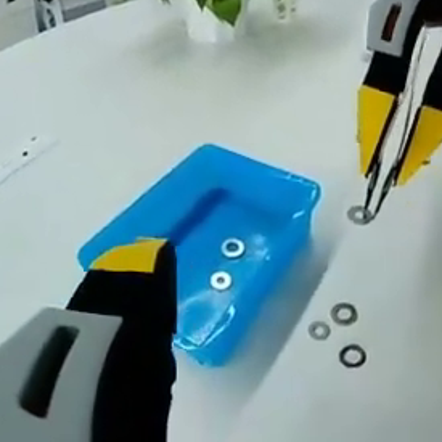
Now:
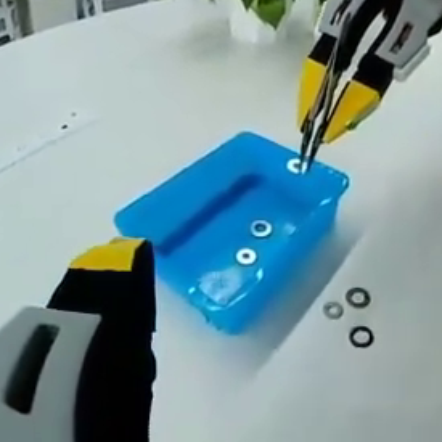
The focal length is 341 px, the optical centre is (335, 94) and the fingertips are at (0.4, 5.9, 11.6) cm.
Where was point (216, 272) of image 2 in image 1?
[191, 299]
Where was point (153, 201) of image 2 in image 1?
[119, 228]
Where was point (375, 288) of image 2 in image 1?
[361, 302]
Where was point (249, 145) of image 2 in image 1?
[212, 158]
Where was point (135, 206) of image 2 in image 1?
[102, 235]
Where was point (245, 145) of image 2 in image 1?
[207, 158]
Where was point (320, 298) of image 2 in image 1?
[304, 318]
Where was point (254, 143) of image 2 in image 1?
[217, 156]
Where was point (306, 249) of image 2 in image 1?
[283, 267]
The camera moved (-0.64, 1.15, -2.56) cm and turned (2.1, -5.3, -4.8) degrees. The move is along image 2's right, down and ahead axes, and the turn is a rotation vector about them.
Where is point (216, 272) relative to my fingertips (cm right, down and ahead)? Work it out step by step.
Match in image 1: (191, 299)
Lens distortion: too large to triangulate
Estimated depth ≈ 23.5 cm
Right of the camera ≈ -9.6 cm
Down from the camera ≈ 14.3 cm
From the fingertips = (right, down, depth) - fingertips = (-9.6, 14.3, 23.5) - (0.4, 5.9, 11.6) = (-10.0, 8.4, 11.9) cm
If I closed now, would that point be between the fingertips? no
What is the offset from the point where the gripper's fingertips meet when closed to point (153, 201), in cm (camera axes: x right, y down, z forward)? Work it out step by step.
Match in image 1: (119, 228)
Lens distortion: too large to triangulate
Estimated depth ≈ 23.8 cm
Right of the camera ≈ -14.7 cm
Down from the camera ≈ 8.7 cm
From the fingertips = (right, down, depth) - fingertips = (-14.7, 8.7, 23.8) - (0.4, 5.9, 11.6) = (-15.1, 2.8, 12.2) cm
If I closed now, would that point be between the fingertips? no
